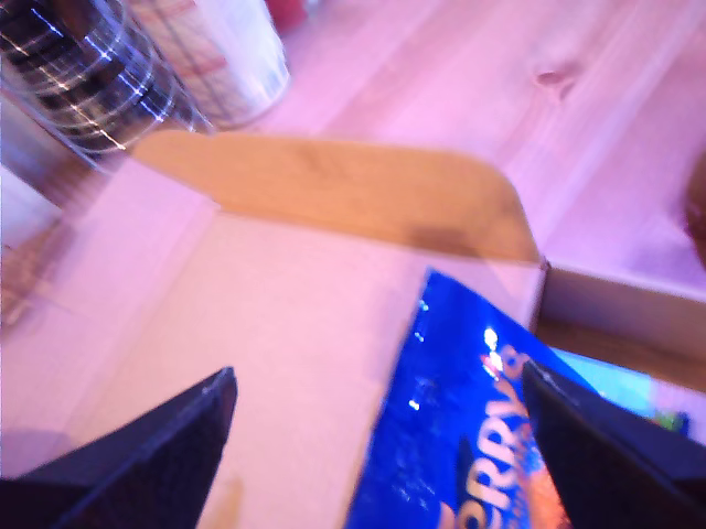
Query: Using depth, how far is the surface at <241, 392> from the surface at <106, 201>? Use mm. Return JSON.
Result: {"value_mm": 143}
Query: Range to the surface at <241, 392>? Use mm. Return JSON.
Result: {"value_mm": 240}
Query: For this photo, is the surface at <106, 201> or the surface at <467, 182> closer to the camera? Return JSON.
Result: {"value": "surface at <467, 182>"}
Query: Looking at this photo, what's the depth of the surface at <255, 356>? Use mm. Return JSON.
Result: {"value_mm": 247}
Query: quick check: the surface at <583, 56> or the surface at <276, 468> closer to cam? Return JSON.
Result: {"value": "surface at <276, 468>"}
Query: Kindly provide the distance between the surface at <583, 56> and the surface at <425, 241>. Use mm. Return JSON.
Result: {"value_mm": 224}
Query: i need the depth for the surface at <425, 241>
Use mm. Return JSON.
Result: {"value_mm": 248}
